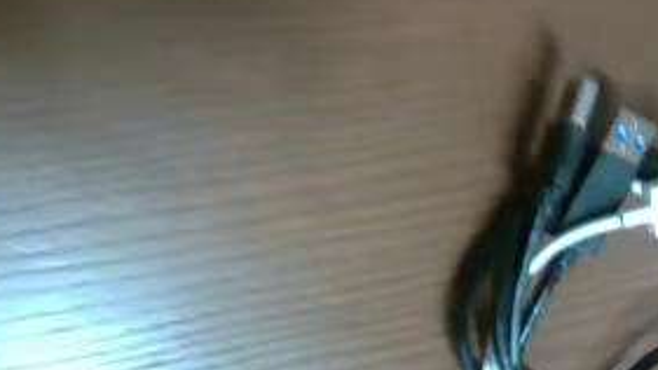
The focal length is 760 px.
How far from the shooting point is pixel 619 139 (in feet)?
0.697

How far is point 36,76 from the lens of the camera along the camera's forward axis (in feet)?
0.528

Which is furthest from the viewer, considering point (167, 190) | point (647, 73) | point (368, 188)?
point (647, 73)

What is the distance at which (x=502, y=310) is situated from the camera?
0.209m

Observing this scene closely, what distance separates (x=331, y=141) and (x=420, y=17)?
39 mm

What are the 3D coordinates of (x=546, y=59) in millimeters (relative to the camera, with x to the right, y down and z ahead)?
(60, -34, 211)

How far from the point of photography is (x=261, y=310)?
0.192 meters

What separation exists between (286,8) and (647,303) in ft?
0.499

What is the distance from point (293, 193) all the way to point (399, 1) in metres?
0.054

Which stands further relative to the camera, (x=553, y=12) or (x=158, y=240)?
(x=553, y=12)

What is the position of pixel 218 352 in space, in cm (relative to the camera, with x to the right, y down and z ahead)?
(-2.8, 4.2, 19.0)

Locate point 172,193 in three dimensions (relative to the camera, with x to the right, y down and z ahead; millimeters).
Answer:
(-37, 2, 177)

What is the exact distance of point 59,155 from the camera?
166mm

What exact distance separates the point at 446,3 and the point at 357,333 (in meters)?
0.090

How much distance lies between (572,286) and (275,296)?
96 mm

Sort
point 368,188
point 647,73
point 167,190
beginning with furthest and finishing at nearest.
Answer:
point 647,73 → point 368,188 → point 167,190

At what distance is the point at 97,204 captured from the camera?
6.73 inches

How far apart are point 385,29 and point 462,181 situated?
47 millimetres

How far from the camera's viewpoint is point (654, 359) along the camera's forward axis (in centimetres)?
24.2

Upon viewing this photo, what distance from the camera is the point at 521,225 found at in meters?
0.210

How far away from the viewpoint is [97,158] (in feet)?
0.555

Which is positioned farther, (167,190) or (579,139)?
(579,139)

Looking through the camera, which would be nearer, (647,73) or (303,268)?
(303,268)
